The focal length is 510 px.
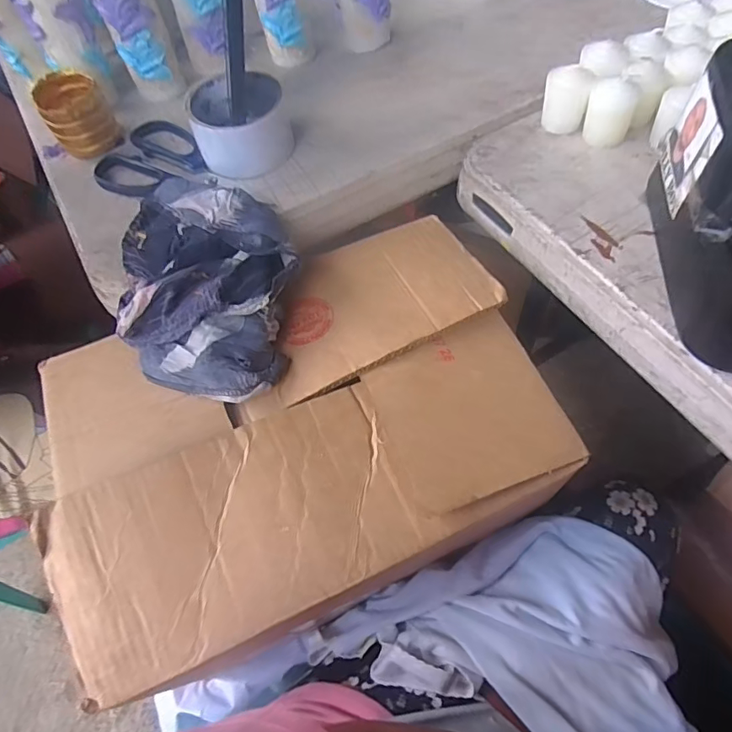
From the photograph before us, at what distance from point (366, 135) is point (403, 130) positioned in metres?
0.035

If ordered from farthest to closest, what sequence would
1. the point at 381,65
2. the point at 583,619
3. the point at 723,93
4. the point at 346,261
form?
the point at 381,65 > the point at 346,261 > the point at 583,619 > the point at 723,93

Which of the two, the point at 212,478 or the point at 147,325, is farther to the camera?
the point at 147,325

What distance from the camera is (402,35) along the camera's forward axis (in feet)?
1.851

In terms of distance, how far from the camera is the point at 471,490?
0.334 metres

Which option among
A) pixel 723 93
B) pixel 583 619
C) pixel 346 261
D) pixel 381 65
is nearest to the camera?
pixel 723 93

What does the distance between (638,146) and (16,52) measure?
595 mm

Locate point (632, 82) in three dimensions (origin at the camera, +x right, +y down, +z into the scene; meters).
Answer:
(0.210, -0.223, 0.407)

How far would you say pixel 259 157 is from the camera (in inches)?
17.96

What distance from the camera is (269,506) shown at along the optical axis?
0.343 meters

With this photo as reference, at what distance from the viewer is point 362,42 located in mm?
547

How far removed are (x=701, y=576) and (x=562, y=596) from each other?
0.489 m

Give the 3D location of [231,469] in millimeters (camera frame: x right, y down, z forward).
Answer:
(-93, 72, 351)

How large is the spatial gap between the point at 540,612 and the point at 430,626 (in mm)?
85

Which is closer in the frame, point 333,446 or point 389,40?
point 333,446

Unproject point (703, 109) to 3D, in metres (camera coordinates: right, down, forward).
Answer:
(0.211, -0.160, 0.320)

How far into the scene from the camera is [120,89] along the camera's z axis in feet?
1.759

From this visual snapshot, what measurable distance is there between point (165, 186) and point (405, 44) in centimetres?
31.8

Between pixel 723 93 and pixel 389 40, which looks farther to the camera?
pixel 389 40

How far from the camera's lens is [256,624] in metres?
0.319

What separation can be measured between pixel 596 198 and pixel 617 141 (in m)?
0.069

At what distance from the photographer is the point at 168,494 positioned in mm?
339

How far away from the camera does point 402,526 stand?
33.9 cm
